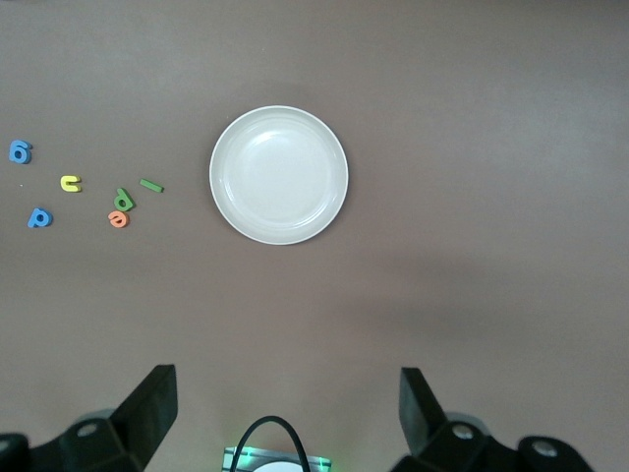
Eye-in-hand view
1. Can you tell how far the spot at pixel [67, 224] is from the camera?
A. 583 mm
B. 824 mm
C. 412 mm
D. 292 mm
A
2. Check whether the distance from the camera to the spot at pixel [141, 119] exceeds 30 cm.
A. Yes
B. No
A
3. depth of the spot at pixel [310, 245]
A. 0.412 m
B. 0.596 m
B
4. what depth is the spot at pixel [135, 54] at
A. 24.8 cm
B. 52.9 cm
B
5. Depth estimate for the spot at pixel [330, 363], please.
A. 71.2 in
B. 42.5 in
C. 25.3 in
C
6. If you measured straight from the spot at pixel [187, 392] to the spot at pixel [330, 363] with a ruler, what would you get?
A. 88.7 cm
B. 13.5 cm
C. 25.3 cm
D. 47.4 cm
C
